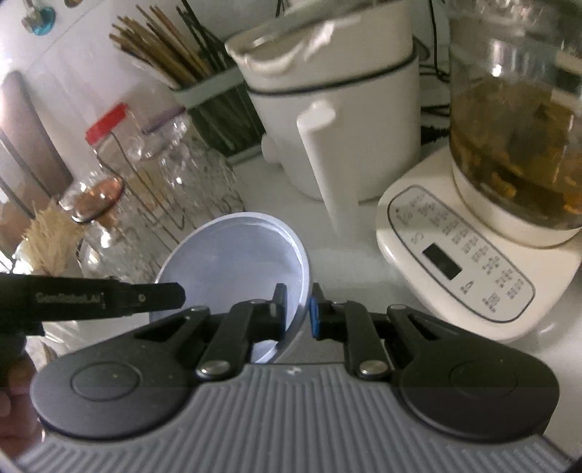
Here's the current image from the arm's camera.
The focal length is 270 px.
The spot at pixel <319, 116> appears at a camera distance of 14.9 cm.
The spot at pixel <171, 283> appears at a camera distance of 15.1 cm.
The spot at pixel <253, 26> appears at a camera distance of 32.9 cm.
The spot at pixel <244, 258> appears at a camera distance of 18.7 cm.
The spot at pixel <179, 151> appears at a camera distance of 22.5 cm.
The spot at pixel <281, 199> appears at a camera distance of 30.7 cm.
